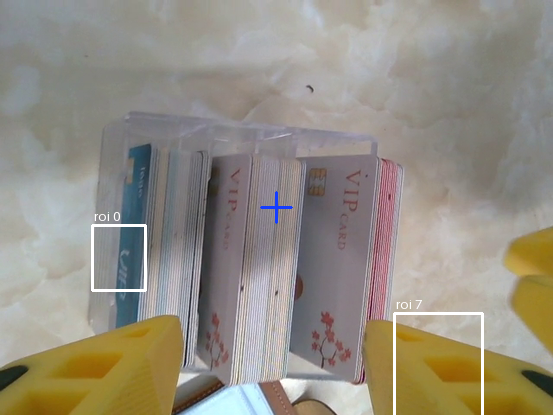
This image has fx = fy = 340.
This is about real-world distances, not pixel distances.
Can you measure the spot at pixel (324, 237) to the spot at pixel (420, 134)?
Approximately 123 millimeters
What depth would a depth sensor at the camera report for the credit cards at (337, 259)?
Approximately 135 millimeters
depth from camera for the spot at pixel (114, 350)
Approximately 71 millimeters
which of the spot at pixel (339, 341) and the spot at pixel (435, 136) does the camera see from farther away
The spot at pixel (435, 136)
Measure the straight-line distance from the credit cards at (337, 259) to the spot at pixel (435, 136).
Approximately 135 millimeters
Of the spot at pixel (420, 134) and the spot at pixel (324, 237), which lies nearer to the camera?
The spot at pixel (324, 237)
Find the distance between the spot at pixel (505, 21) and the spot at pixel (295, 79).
Approximately 158 millimeters
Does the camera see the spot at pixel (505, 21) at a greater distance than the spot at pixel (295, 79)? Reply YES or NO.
YES
